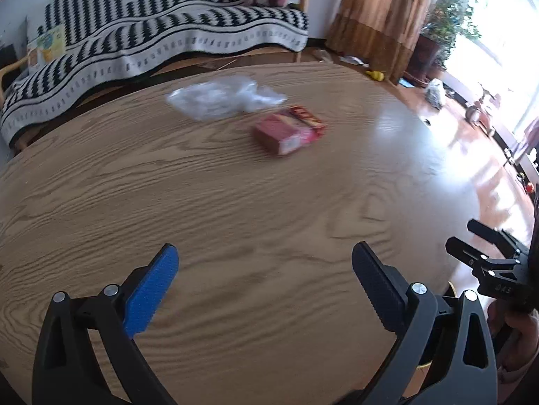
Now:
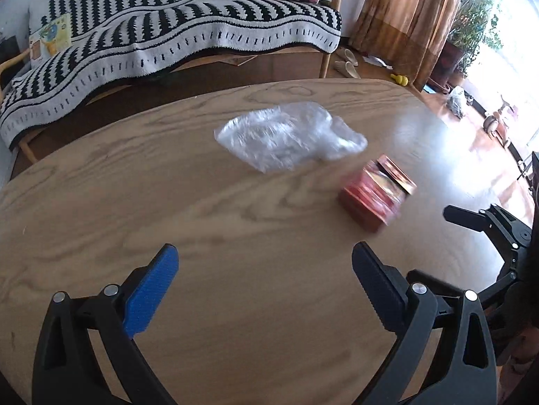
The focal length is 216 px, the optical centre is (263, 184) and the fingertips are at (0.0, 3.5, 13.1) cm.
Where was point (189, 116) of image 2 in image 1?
[157, 95]
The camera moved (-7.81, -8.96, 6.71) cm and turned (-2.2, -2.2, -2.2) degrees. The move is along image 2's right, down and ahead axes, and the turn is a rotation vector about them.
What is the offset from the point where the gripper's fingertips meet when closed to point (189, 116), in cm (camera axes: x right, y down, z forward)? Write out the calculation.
Match in image 1: (157, 95)
Lens distortion: too large to triangulate
Depth ≈ 26.7 cm
Right of the camera ≈ -9.9 cm
Down from the camera ≈ -9.1 cm
Offset = (right, down, depth) - fingertips = (-9.9, -9.1, 26.7) - (0.0, 3.5, 13.1) = (-9.9, -12.6, 13.6) cm
Between the fingers? no
